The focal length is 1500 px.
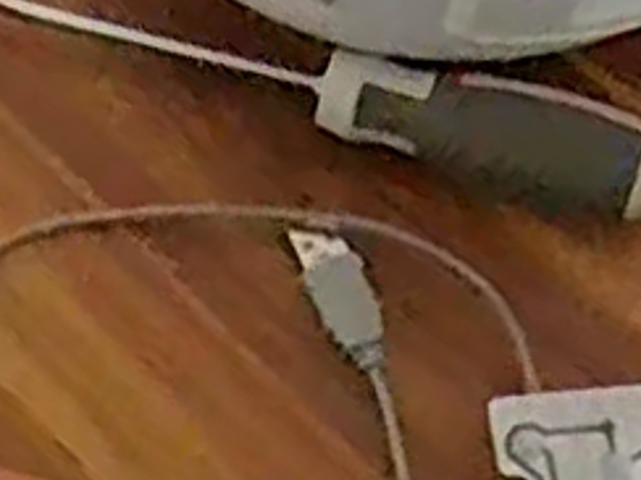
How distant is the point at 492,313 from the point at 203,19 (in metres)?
0.11

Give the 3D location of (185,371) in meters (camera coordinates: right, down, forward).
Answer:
(-0.033, 0.032, 0.368)

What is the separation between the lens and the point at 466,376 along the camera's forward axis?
1.191ft

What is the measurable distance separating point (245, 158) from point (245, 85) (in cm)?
2.1

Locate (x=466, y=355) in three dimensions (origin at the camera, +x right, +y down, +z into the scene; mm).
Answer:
(35, 28, 365)

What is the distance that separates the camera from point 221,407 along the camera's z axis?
366 mm

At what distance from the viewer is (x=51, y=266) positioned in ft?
1.21

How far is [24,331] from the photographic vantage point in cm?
36.6

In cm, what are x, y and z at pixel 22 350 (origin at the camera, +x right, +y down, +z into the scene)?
(-7.3, 2.7, 36.5)

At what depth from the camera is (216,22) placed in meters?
0.39

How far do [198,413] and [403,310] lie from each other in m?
0.06

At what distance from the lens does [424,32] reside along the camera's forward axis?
1.163 ft

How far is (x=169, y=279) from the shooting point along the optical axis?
0.37m

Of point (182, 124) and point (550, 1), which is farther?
point (182, 124)

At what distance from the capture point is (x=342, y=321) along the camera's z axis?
36.9 cm

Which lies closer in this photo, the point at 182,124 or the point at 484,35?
the point at 484,35

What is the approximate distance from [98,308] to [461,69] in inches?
4.22

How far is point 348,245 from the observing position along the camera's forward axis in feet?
1.23

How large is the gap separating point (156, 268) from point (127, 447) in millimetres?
45
